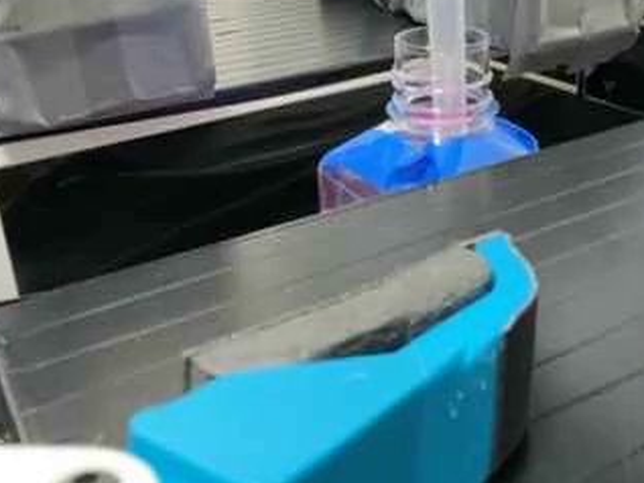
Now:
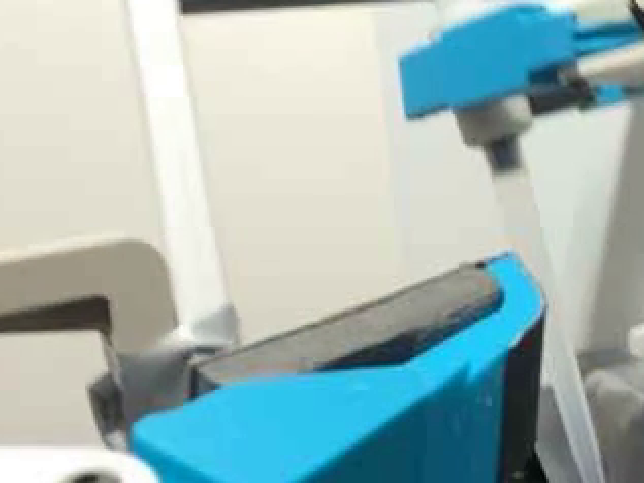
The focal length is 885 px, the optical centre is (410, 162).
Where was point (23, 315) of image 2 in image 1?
out of view
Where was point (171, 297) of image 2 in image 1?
out of view
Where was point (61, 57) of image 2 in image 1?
out of view
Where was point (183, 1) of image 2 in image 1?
out of view
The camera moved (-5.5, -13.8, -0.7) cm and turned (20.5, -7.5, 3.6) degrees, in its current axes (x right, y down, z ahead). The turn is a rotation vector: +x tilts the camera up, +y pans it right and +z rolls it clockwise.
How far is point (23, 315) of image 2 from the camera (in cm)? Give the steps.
Same point in image 1: out of view, so can't triangulate
Depth ≈ 31.6 cm
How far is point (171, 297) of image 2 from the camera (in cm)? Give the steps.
Same point in image 1: out of view, so can't triangulate
Depth ≈ 33.2 cm
